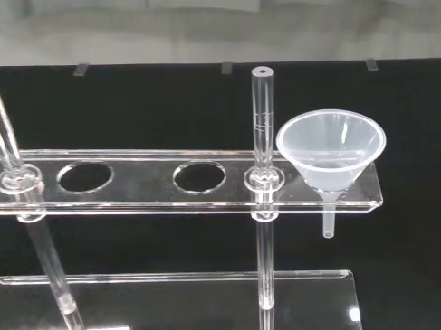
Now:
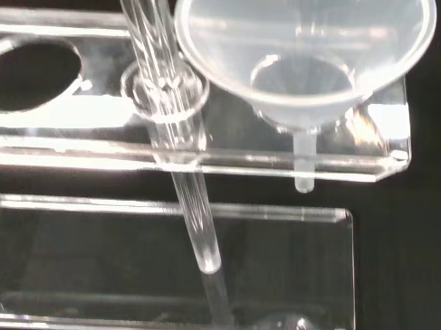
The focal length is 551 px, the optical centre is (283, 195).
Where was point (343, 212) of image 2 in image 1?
[346, 271]
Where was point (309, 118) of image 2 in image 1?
[333, 182]
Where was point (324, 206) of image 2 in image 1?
[334, 269]
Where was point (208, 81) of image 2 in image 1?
[282, 175]
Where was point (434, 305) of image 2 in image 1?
[409, 322]
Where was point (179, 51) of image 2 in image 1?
[270, 161]
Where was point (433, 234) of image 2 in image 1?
[404, 283]
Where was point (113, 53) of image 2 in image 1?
[238, 166]
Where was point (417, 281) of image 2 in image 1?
[397, 309]
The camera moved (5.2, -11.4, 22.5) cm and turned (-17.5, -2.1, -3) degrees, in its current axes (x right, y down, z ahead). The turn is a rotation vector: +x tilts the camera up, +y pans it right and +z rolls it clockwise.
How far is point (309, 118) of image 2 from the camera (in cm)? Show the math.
Match in image 1: (333, 182)
Lens distortion: small
With the camera's turn undone = (333, 182) rotated by (17.5, 2.1, 3) degrees = (362, 10)
Disparity in y = 10 - 118 = -108 px
Pixels from centre = 10 - 195 = -185 px
Depth = (focal length × move down - pixels from centre × move ahead) / disparity = (551 × (-11.4) - (-185) × 22.5) / (-108) = (-6281.4 - (-4162.5)) / (-108) = -2118.9 / (-108) = 19.6 cm
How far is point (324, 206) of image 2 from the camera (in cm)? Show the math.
Match in image 1: (334, 269)
Lens distortion: small
With the camera's turn undone = (334, 269) rotated by (17.5, 2.1, 3) degrees = (355, 102)
Disparity in y = 102 - 206 = -104 px
Pixels from centre = 102 - 195 = -93 px
Depth = (focal length × move down - pixels from centre × move ahead) / disparity = (551 × (-11.4) - (-93) × 22.5) / (-104) = (-6281.4 - (-2092.5)) / (-104) = -4188.9 / (-104) = 40.3 cm
